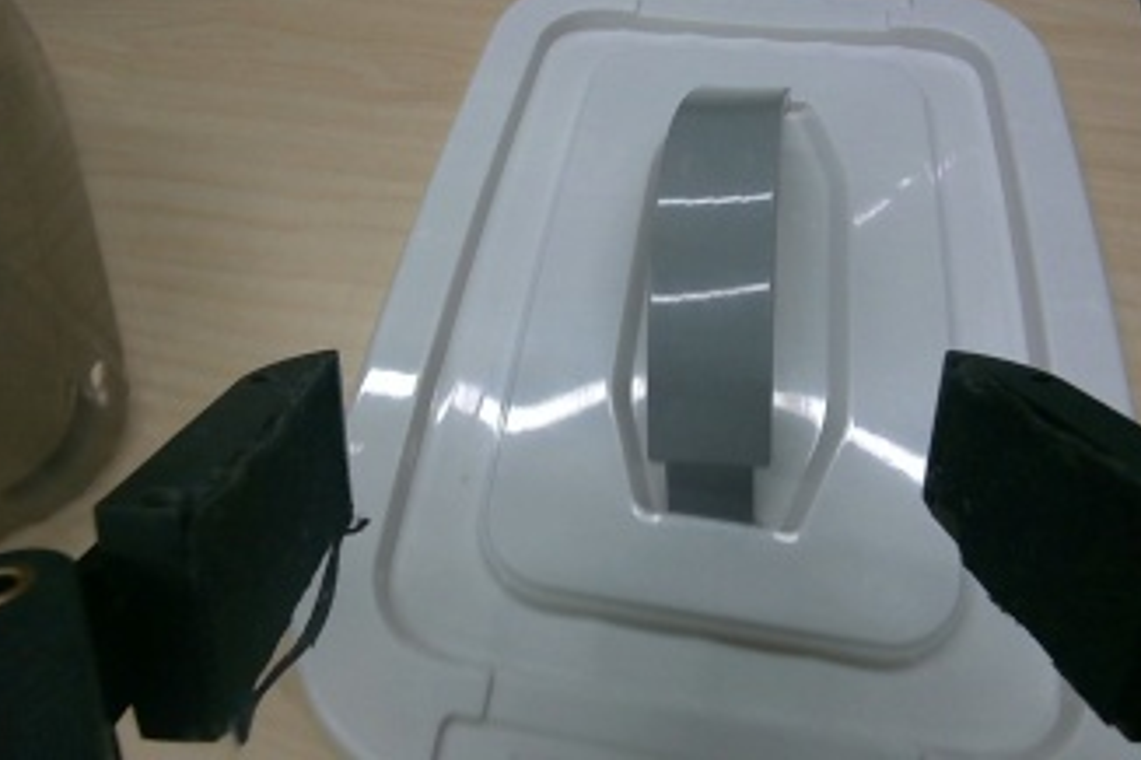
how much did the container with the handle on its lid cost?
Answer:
i can't tell what it cost from a photo.
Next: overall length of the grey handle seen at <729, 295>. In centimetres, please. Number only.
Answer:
9.0
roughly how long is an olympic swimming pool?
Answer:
50 metres
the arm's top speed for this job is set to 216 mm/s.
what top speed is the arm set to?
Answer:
216 mm/s
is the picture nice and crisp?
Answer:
no, it's a bit soft and grainy.
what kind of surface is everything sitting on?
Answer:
a light wood-grain surface
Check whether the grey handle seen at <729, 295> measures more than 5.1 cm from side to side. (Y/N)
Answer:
N
